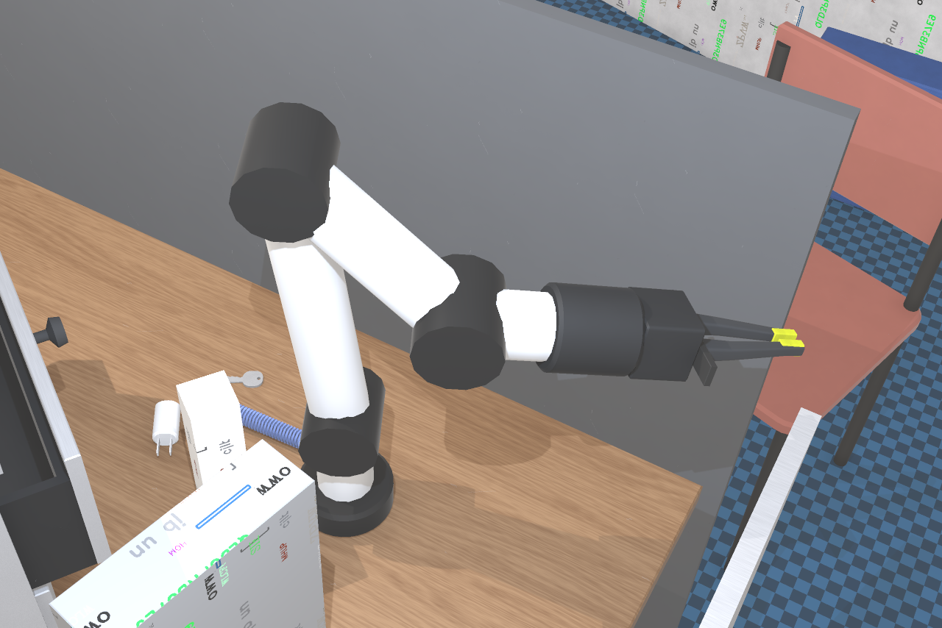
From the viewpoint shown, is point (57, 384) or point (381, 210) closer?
point (381, 210)

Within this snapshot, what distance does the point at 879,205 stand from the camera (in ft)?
6.710

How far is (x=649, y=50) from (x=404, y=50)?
277 millimetres

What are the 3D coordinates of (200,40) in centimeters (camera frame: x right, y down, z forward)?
(-31.6, -31.9, 136.9)

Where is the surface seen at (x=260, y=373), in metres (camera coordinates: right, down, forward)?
(-0.231, 0.065, 1.288)

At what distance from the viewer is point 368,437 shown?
3.443 feet

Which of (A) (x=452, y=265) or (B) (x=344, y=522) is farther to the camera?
(B) (x=344, y=522)

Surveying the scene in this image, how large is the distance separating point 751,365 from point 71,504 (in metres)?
0.715

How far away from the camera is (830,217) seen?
9.772ft

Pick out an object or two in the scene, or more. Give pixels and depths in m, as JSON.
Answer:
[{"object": "charger", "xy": [166, 424], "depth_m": 1.205}]

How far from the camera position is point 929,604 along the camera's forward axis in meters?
2.208

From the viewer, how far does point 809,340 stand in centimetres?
203.1

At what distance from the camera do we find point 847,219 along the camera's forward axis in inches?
117.16

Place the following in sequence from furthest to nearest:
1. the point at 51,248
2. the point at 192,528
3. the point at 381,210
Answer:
the point at 51,248, the point at 381,210, the point at 192,528

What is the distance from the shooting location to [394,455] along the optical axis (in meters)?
1.223

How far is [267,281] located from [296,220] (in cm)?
76.2

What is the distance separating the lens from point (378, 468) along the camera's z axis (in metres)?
1.167

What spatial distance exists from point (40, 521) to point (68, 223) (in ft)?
2.137
